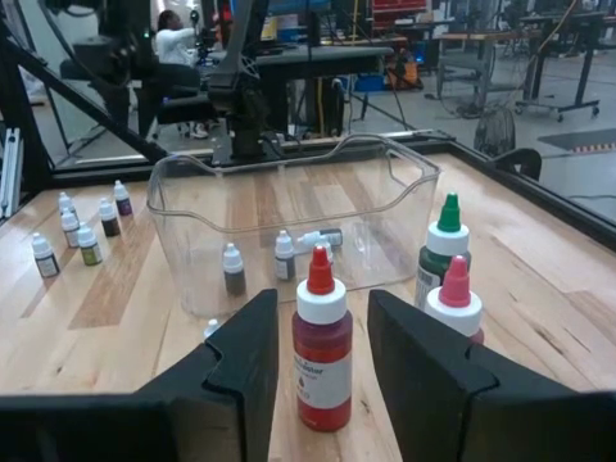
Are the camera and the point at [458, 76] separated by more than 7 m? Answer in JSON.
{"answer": false}
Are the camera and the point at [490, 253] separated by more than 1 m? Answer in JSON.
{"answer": false}
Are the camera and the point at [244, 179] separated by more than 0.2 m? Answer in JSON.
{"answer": true}
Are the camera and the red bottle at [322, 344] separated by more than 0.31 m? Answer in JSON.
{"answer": false}
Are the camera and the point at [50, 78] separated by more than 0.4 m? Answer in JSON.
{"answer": true}
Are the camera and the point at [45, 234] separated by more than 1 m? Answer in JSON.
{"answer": false}
